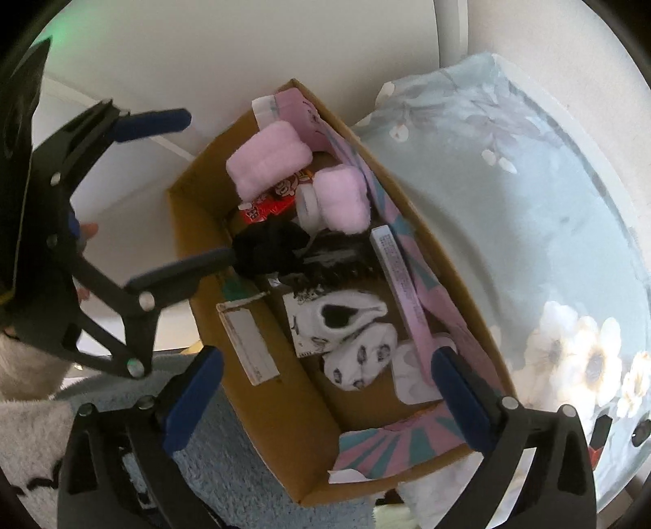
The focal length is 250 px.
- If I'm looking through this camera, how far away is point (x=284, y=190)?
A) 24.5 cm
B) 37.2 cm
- A
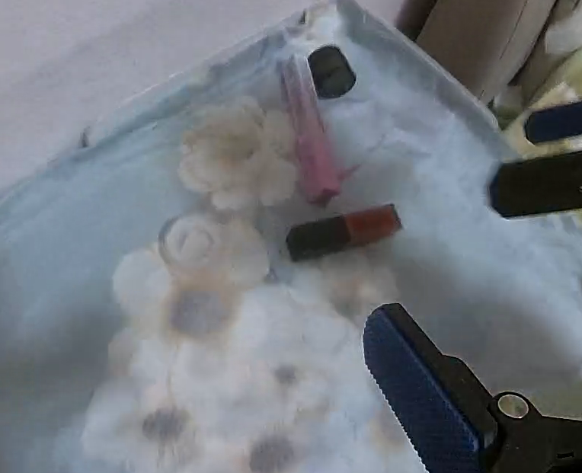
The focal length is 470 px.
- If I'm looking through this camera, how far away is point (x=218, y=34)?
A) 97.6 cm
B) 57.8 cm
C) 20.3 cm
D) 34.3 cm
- D
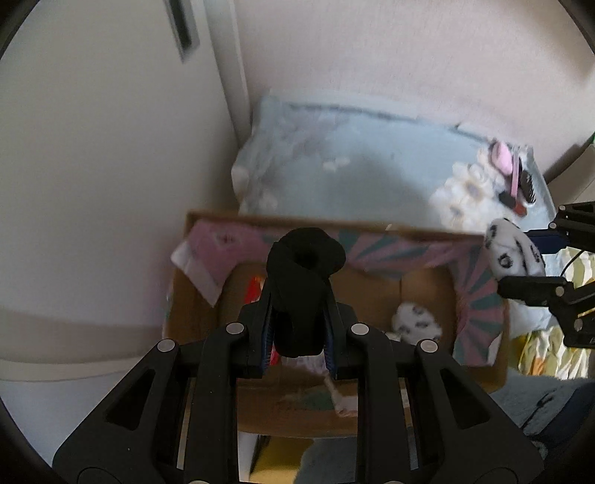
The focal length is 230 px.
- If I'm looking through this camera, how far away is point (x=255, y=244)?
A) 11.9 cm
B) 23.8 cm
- B
